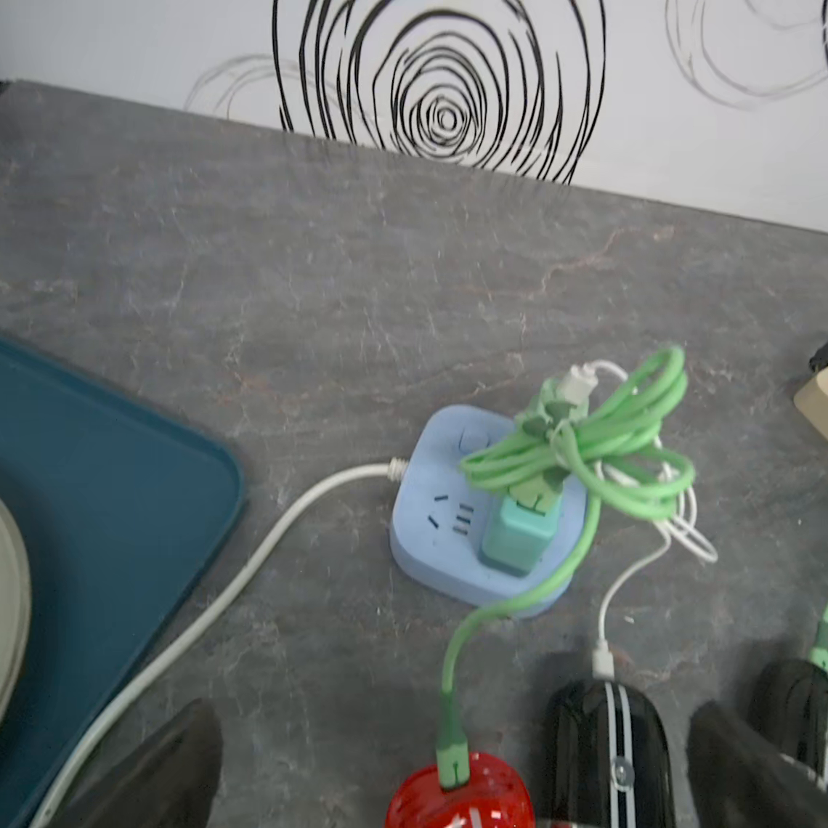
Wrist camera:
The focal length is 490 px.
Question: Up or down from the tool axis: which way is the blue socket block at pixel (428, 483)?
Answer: down

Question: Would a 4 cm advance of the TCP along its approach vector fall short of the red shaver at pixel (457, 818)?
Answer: No

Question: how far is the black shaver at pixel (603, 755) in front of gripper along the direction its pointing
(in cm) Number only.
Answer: 6.4

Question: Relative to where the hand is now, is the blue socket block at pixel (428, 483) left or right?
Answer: left

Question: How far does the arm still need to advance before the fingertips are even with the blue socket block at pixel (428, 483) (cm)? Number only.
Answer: 15.7

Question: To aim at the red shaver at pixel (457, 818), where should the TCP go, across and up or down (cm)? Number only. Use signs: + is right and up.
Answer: (0.1, -8.8)

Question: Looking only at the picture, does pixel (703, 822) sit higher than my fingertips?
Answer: No

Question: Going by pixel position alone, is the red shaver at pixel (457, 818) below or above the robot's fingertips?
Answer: Below

